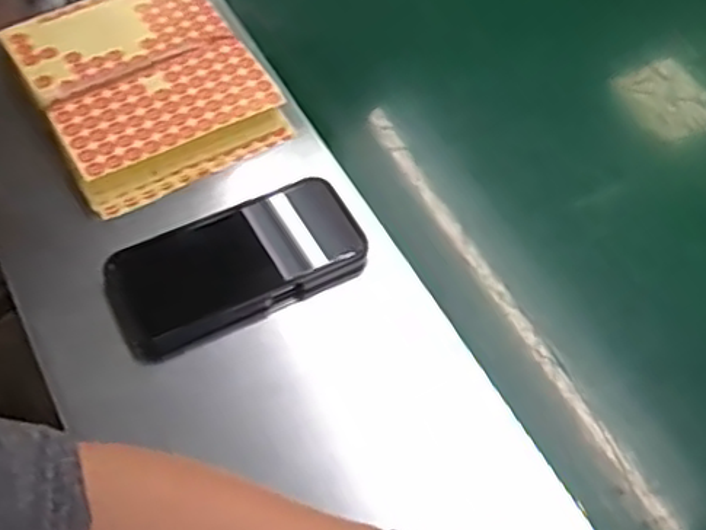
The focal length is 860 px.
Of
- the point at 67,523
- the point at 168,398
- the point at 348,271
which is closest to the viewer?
the point at 67,523

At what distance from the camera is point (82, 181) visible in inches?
24.05

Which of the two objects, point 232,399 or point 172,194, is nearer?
point 232,399

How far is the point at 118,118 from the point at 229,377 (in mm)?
222

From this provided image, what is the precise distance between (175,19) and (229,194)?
0.169 m

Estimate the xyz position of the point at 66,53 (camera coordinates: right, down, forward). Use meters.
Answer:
(-0.217, -0.161, 0.657)

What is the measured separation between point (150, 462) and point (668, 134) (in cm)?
50.6

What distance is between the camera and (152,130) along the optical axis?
0.629m

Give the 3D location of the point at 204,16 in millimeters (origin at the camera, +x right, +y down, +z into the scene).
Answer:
(-118, -198, 687)

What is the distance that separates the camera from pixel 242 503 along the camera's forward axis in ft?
1.454

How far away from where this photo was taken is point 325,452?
0.553 metres

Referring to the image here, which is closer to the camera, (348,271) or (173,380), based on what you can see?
(173,380)

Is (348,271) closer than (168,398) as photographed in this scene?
No

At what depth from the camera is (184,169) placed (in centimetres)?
62.9

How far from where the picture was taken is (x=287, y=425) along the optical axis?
0.543 metres

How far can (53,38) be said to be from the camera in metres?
0.663

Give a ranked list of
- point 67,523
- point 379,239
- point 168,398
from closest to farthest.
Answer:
point 67,523 → point 168,398 → point 379,239

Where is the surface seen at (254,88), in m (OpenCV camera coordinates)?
(-0.075, -0.135, 0.656)

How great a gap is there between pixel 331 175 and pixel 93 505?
28.9 centimetres

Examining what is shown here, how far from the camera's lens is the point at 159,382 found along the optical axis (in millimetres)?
526

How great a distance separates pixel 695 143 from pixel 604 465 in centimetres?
31.6

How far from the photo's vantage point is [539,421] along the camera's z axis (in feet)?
1.900

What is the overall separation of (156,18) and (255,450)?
35.5 cm
